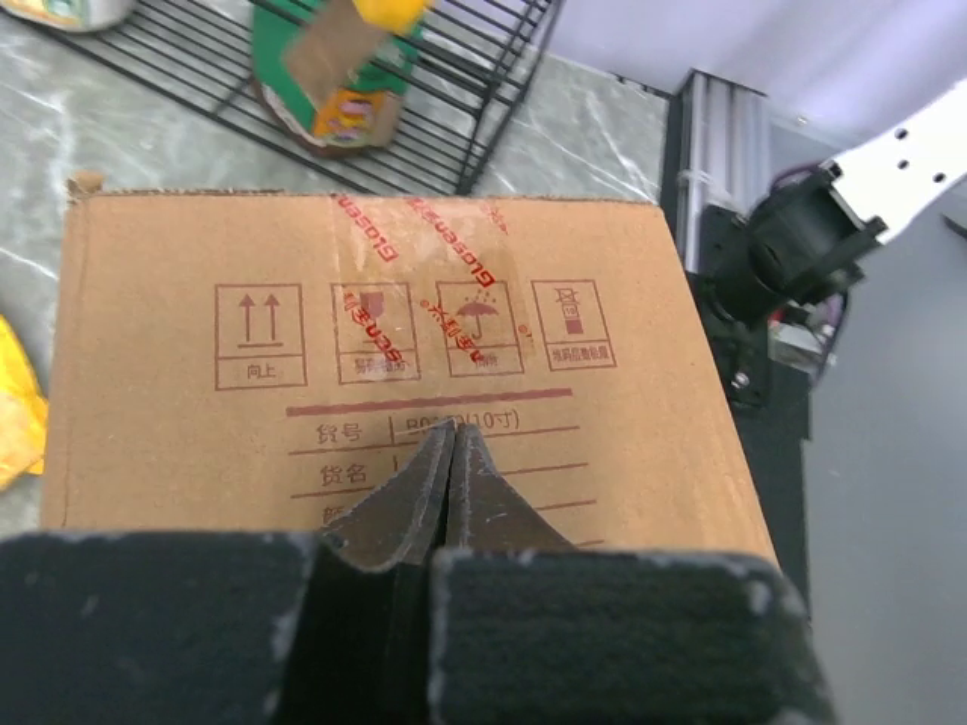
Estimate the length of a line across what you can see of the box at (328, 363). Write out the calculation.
True size ≈ 17.7 cm
Endpoints: (56, 352), (718, 380)
Apparent size = √((718 - 56)² + (380 - 352)²) = 663 px
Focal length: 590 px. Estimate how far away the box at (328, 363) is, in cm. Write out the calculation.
Distance = focal length × true size / apparent size = 590 × 17.7 / 663 = 15.8 cm
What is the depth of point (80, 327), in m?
0.14
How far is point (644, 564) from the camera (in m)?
0.03
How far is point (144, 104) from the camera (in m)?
0.47
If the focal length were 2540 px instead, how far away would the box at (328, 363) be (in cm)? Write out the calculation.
Distance = focal length × true size / apparent size = 2540 × 17.7 / 663 = 67.8 cm
